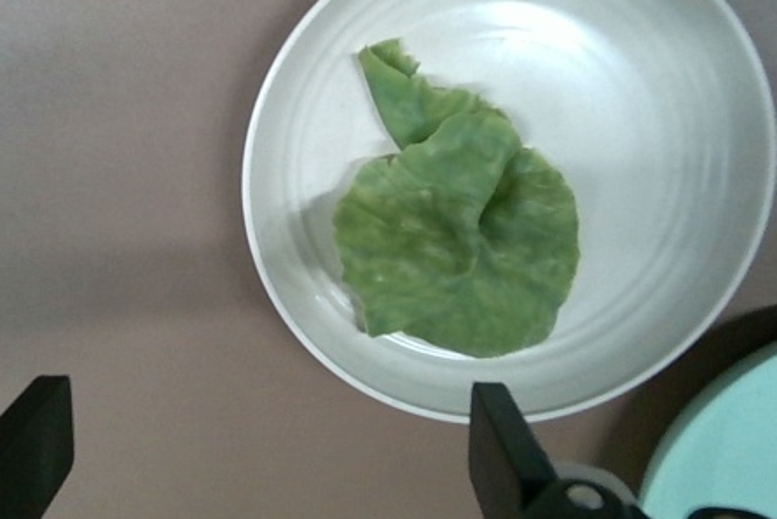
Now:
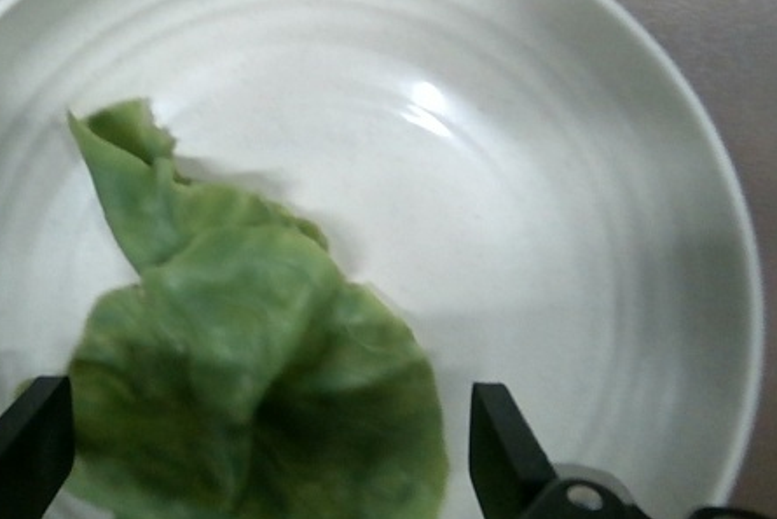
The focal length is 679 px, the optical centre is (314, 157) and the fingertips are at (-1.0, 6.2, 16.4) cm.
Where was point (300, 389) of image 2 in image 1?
[497, 210]
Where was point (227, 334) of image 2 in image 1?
[462, 179]
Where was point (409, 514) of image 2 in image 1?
[556, 282]
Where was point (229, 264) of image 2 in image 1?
[458, 138]
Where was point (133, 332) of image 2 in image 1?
[399, 183]
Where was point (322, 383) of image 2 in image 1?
[509, 206]
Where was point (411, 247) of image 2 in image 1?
[560, 126]
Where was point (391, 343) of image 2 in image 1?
[550, 182]
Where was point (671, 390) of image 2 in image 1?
[715, 218]
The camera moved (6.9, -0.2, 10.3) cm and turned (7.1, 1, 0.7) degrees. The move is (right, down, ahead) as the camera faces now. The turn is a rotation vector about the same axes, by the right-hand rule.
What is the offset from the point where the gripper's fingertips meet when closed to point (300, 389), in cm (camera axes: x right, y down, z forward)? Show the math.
Match in image 1: (497, 210)
Lens distortion: small
With the camera's turn undone = (497, 210) rotated by (-7.1, -1, -0.7) degrees = (489, 293)
Parallax in x = 489 - 300 = 189 px
Pixels from centre = 489 - 314 = 175 px
Depth = (focal length * move right - pixels from centre * move ahead) / parallax = (679 * 6.9 - 175 * 10.3) / 189 = (4685.1 - 1802.5) / 189 = 2882.6 / 189 = 15.3 cm
Right of the camera = (x - centre x) * depth / focal length = (300 - 314) * 15.3 / 679 = -0.3 cm
Down from the camera = (y - centre y) * depth / focal length = (389 - 157) * 15.3 / 679 = 5.2 cm
From the fingertips = (right, down, depth) - fingertips = (-0.3, 5.2, 15.3) - (-1.0, 6.2, 16.4) = (0.7, -1.0, -1.1) cm
Between the fingers? maybe
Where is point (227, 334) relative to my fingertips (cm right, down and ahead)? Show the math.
Match in image 1: (462, 179)
Lens distortion: small
With the camera's turn undone = (462, 179) rotated by (-7.1, -1, -0.7) degrees = (452, 262)
Parallax in x = 452 - 227 = 225 px
Pixels from centre = 452 - 314 = 138 px
Depth = (focal length * move right - pixels from centre * move ahead) / parallax = (679 * 6.9 - 138 * 10.3) / 225 = (4685.1 - 1421.4) / 225 = 3263.7 / 225 = 14.5 cm
Right of the camera = (x - centre x) * depth / focal length = (227 - 314) * 14.5 / 679 = -1.9 cm
Down from the camera = (y - centre y) * depth / focal length = (334 - 157) * 14.5 / 679 = 3.8 cm
From the fingertips = (right, down, depth) - fingertips = (-1.9, 3.8, 14.5) - (-1.0, 6.2, 16.4) = (-0.9, -2.4, -1.9) cm
Between the fingers? no
